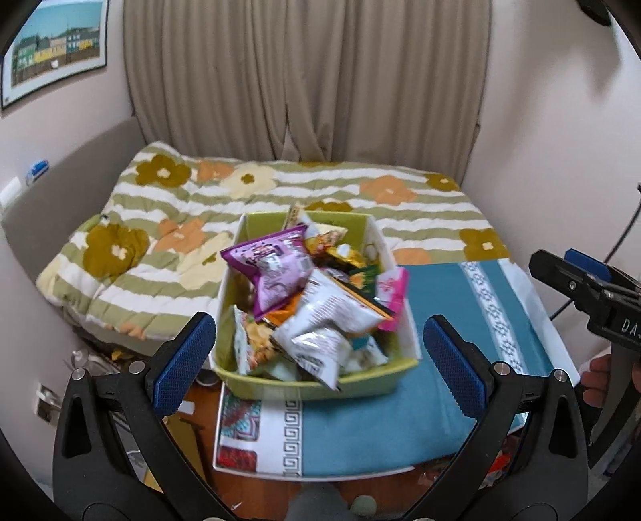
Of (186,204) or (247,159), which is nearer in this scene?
(186,204)

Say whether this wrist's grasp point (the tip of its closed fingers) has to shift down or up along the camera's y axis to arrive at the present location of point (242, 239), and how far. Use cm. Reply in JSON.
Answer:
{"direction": "up", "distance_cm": 4.9}

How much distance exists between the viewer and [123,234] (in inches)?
30.11

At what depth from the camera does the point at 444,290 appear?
1.674 ft

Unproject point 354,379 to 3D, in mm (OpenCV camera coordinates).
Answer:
(40, 155, 259)

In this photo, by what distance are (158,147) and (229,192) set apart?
1.956ft

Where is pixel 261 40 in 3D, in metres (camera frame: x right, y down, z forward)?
(-0.320, -1.124, 0.964)

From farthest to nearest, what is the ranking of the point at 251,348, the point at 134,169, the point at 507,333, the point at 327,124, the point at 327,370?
the point at 327,124
the point at 134,169
the point at 507,333
the point at 251,348
the point at 327,370

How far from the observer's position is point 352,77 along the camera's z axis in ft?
3.933

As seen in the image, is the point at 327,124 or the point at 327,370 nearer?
the point at 327,370

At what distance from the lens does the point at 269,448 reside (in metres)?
0.272

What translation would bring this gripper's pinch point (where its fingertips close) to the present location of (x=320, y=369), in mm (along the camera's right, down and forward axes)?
(0, 84, 88)

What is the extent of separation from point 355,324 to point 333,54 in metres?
1.428

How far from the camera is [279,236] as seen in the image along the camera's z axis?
38.2cm

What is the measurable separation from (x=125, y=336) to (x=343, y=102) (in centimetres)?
157.6

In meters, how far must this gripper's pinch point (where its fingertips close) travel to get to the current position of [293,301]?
0.228

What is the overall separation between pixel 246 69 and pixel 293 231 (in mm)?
1245

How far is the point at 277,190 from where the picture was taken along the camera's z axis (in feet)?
3.897

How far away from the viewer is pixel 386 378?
11.04 inches

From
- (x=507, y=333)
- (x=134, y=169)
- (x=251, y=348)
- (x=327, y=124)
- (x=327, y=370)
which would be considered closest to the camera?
(x=327, y=370)

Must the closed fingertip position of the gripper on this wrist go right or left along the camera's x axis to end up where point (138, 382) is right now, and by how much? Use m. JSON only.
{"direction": "left", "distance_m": 0.063}

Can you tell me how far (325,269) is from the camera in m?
0.417

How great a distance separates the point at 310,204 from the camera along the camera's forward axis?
111.0 cm

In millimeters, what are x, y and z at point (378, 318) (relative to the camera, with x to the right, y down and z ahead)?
(60, 73, 242)

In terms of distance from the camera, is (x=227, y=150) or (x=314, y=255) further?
(x=227, y=150)

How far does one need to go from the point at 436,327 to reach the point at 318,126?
1.451 m

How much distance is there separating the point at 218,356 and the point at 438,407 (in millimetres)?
347
